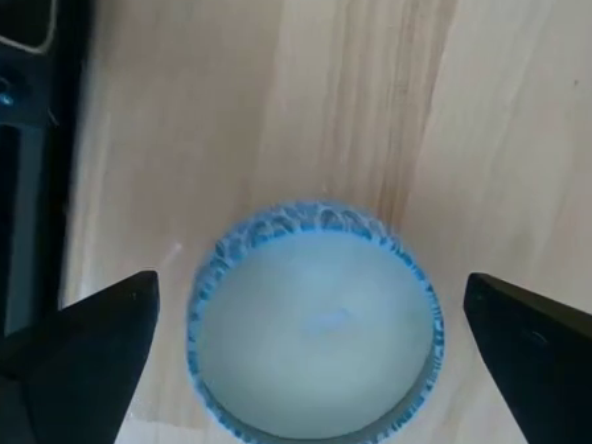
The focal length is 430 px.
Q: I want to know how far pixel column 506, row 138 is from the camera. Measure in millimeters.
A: about 126 millimeters
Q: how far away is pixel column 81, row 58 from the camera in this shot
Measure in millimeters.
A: about 115 millimeters
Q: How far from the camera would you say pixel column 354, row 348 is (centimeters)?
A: about 10.2 centimeters
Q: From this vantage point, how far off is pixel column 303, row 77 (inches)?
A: about 4.7 inches
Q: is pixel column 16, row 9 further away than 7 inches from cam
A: nope
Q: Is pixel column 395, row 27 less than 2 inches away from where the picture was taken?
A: nope
